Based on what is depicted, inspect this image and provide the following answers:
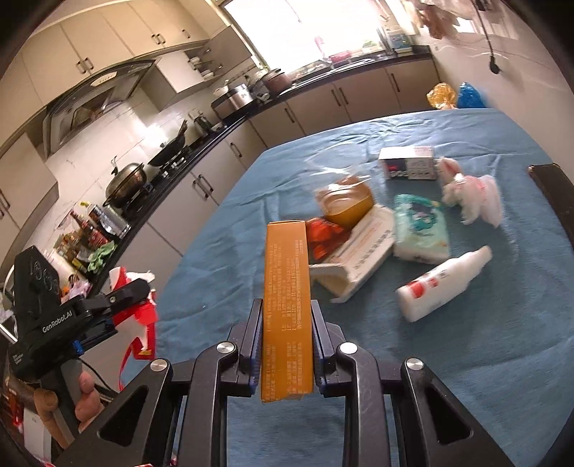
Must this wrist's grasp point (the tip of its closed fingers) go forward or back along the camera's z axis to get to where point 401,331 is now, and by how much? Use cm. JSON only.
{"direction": "forward", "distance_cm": 2.2}

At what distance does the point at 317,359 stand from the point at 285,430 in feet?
0.39

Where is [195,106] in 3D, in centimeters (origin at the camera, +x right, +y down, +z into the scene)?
(-83.7, -135.7, 166.6)

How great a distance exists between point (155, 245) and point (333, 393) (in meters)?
1.05

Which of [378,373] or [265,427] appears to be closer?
[378,373]

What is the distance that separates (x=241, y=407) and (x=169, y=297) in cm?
25.6

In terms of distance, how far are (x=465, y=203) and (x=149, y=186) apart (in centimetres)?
137.0

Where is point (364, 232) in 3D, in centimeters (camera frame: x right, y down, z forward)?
(8.6, -1.7, 22.2)

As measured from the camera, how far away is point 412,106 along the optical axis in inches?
39.53

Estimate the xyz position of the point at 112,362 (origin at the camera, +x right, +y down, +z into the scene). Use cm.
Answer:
(-73.8, 49.2, 64.6)

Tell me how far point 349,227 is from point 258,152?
154.6 centimetres

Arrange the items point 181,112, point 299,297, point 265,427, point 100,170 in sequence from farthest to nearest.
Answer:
1. point 181,112
2. point 100,170
3. point 265,427
4. point 299,297

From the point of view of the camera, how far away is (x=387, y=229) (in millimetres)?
209

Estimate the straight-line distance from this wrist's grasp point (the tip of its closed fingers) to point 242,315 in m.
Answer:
0.14

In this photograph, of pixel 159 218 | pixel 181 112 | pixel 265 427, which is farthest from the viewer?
pixel 181 112

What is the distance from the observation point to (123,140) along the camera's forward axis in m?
1.15

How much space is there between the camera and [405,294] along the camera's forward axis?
5.67 inches

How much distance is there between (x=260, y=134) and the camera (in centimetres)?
157.6

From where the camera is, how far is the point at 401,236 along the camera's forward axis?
177 mm

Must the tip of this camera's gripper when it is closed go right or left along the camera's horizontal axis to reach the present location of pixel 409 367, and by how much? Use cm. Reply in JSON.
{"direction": "right", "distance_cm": 4.6}

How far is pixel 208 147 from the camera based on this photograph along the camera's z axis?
1.19 metres

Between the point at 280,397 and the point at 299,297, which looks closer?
the point at 280,397

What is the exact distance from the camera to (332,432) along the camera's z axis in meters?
0.12

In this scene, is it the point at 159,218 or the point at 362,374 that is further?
the point at 159,218

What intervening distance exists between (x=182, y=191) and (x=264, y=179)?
2.488 ft

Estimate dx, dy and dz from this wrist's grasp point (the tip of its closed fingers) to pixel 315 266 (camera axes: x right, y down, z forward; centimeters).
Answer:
(3.0, -2.0, 7.5)

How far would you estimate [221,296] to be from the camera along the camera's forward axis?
289 millimetres
